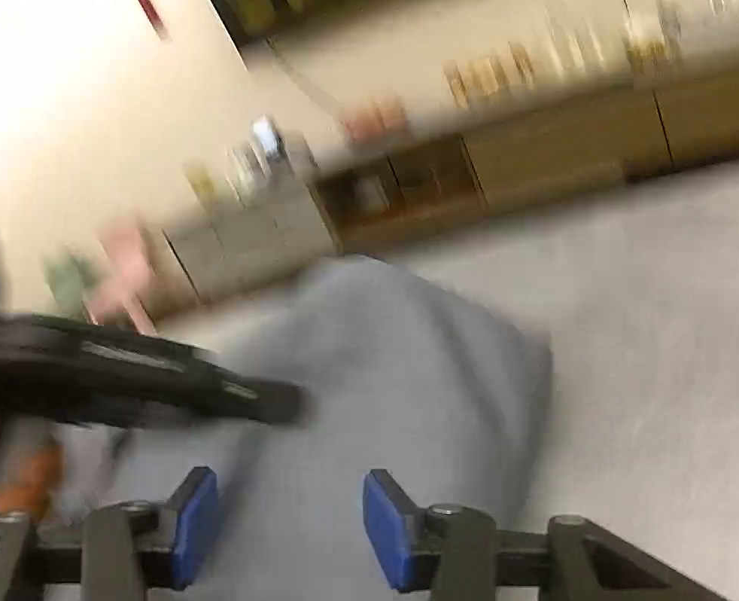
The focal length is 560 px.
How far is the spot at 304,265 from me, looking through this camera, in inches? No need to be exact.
Maybe 74 in.
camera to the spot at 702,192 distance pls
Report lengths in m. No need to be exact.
Looks like 0.52 m.
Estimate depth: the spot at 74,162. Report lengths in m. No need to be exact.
Roughly 2.30 m.
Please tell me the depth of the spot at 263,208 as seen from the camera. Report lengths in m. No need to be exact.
It's roughly 1.82 m from the lens.
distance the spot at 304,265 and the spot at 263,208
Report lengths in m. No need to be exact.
My estimate is 0.23 m.
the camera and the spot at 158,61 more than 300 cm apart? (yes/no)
No.
